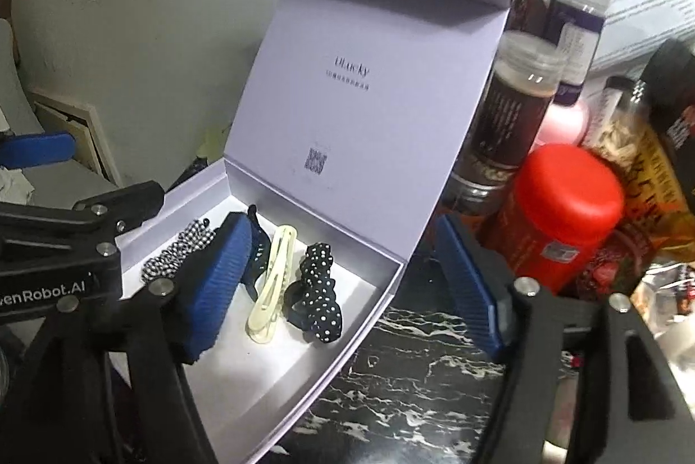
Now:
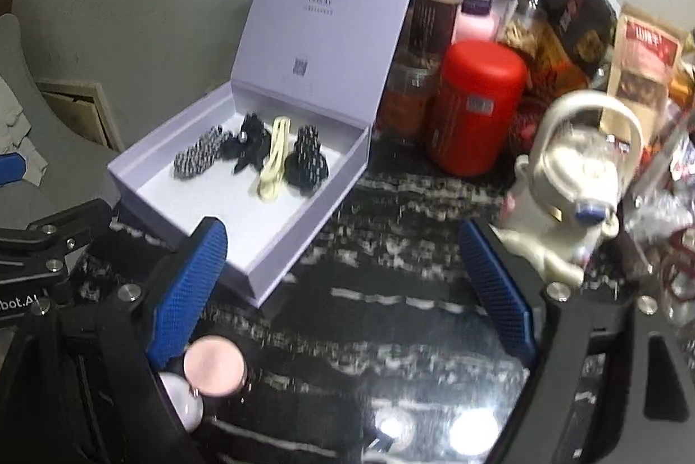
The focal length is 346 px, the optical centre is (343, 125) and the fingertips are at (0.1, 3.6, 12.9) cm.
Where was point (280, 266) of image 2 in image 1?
[266, 438]
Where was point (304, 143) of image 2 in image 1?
[313, 269]
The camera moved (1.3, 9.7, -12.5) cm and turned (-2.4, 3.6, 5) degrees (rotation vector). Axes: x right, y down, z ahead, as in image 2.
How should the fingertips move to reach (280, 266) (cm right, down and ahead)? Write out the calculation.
In image 1: (266, 438)
Lens distortion: too large to triangulate
Depth by eye ≈ 29.3 cm
Right of the camera ≈ -5.8 cm
Down from the camera ≈ 12.8 cm
Offset = (right, down, depth) - fingertips = (-5.8, 12.8, 29.3) - (0.1, 3.6, 12.9) = (-5.9, 9.2, 16.4) cm
If I closed now, would that point be between the fingertips? no
